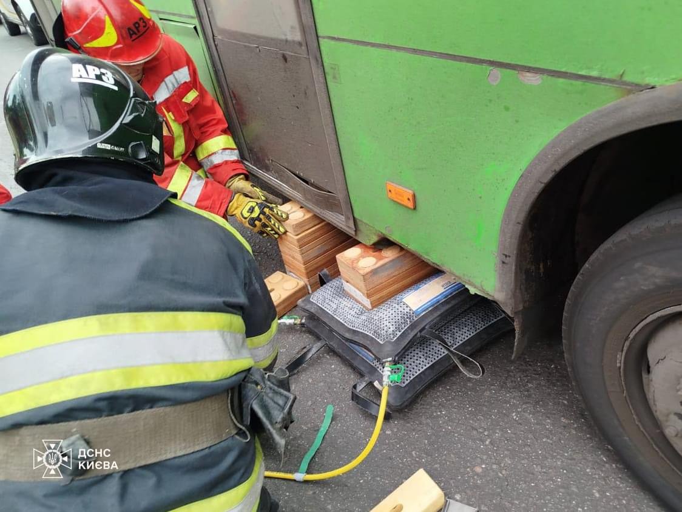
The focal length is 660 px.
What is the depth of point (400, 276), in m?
1.949
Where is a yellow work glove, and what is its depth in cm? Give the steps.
Position in the image: (258, 215)
Endpoints: (230, 201), (286, 229)
Size in the image = √((286 − 230)² + (229 − 201)²) = 63 px
True size ≈ 21.0 cm
Distance = focal length × true size / size in the image = 660 × 21.0 / 63 = 220.0 cm
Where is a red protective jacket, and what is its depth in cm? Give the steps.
Position in the image: (192, 131)
Endpoints: (163, 36), (218, 214)
Size in the image = √((218 − 163)² + (214 − 36)²) = 186 px
True size ≈ 64.3 cm
Distance = focal length × true size / size in the image = 660 × 64.3 / 186 = 228.2 cm
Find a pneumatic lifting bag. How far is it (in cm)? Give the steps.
Position in the image: (405, 330)
Endpoints: (311, 330), (511, 328)
Size in the image = √((511 − 311)² + (330 − 328)²) = 200 px
True size ≈ 56.4 cm
Distance = focal length × true size / size in the image = 660 × 56.4 / 200 = 186.1 cm
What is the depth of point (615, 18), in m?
1.133
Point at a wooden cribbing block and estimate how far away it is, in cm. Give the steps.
Position in the image: (380, 273)
Endpoints: (341, 275), (435, 269)
Size in the image = √((435 − 341)² + (275 − 269)²) = 94 px
True size ≈ 27.7 cm
Distance = focal length × true size / size in the image = 660 × 27.7 / 94 = 194.5 cm
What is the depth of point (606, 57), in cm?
116.4
